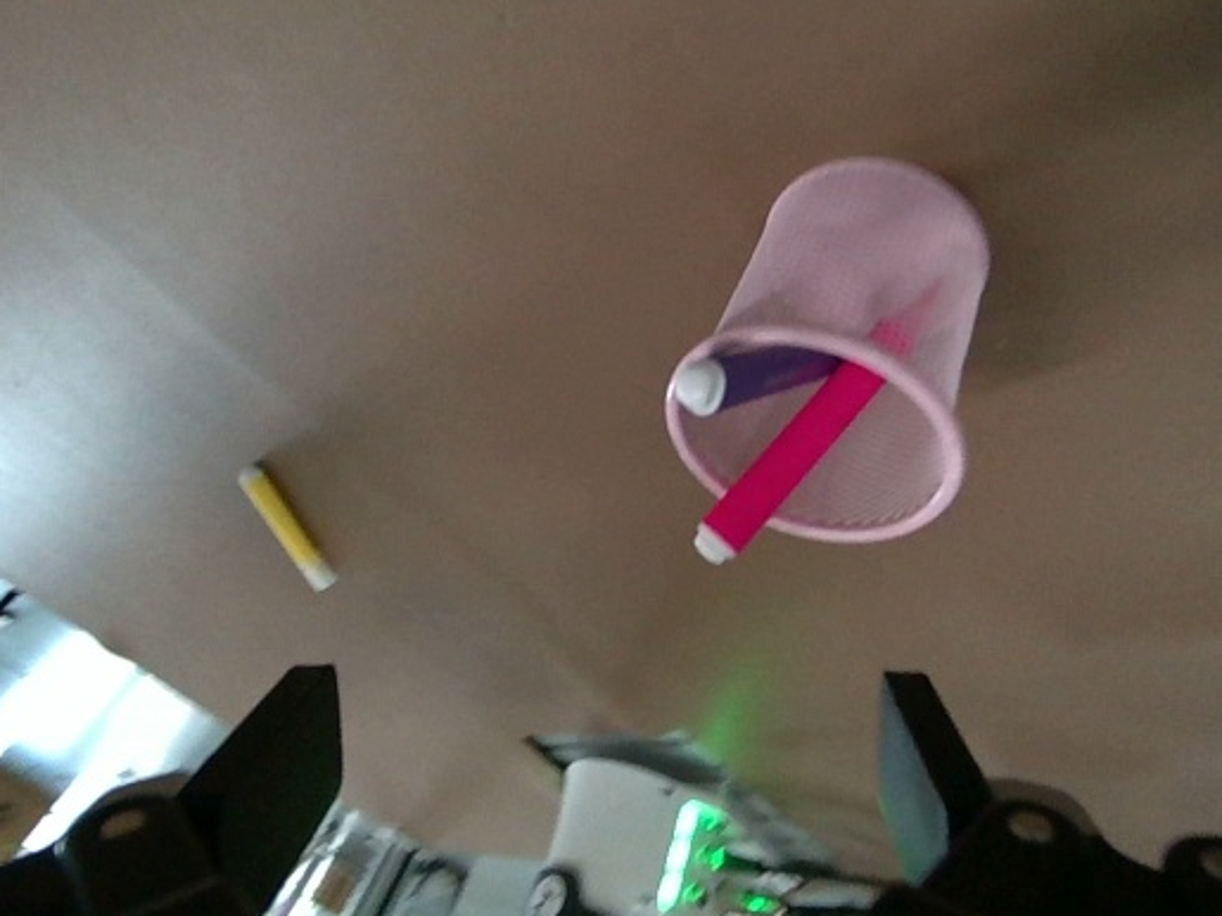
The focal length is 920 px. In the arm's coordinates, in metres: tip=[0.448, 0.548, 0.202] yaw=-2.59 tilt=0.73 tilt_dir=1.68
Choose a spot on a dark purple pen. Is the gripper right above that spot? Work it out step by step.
Dark purple pen: at (753, 376)
Where the gripper would land: (861, 134)
Gap right in the image ≈ -0.005 m
Gap up in the image ≈ -0.016 m
Image right, in the arm's axes = (cos(yaw), sin(yaw)) = (cos(-2.59), sin(-2.59)) = (-0.852, -0.524)
Image up, in the arm's axes = (-sin(yaw), cos(yaw)) = (0.524, -0.852)
Move = gap right × image right + gap up × image up = -0.005 × (-0.852, -0.524) + (-0.016) × (0.524, -0.852) = (-0.004, 0.016) m
Goal = tip + move = (0.448, 0.548) + (-0.004, 0.016) = (0.444, 0.564) m
Length of the move = √((-0.004)² + 0.016²) = 0.016 m
Lined up (within 0.02 m)? 0.016 < 0.02, so yes
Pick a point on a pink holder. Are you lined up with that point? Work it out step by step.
Pink holder: at (867, 250)
Where the gripper would land: (861, 134)
Gap right in the image ≈ 0.012 m
Gap up in the image ≈ -0.017 m
Image right, in the arm's axes = (cos(yaw), sin(yaw)) = (cos(-2.59), sin(-2.59)) = (-0.852, -0.524)
Image up, in the arm's axes = (-sin(yaw), cos(yaw)) = (0.524, -0.852)
Move = gap right × image right + gap up × image up = 0.012 × (-0.852, -0.524) + (-0.017) × (0.524, -0.852) = (-0.019, 0.008) m
Goal = tip + move = (0.448, 0.548) + (-0.019, 0.008) = (0.429, 0.556) m
Length of the move = √((-0.019)² + 0.008²) = 0.021 m
Lined up (within 0.02 m)? 0.021 ≥ 0.02, so no
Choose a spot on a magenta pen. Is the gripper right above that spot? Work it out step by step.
Magenta pen: at (803, 454)
Where the gripper would land: (861, 134)
Gap right in the image ≈ 0.011 m (as if seen from straight overhead; perspective puts the point's pixel left of the landing spot)
Gap up in the image ≈ -0.040 m
Image right, in the arm's axes = (cos(yaw), sin(yaw)) = (cos(-2.59), sin(-2.59)) = (-0.852, -0.524)
Image up, in the arm's axes = (-sin(yaw), cos(yaw)) = (0.524, -0.852)
Move = gap right × image right + gap up × image up = 0.011 × (-0.852, -0.524) + (-0.040) × (0.524, -0.852) = (-0.030, 0.028) m
Goal = tip + move = (0.448, 0.548) + (-0.030, 0.028) = (0.418, 0.576) m
Length of the move = √((-0.030)² + 0.028²) = 0.041 m
Lined up (within 0.02 m)? 0.041 ≥ 0.02, so no
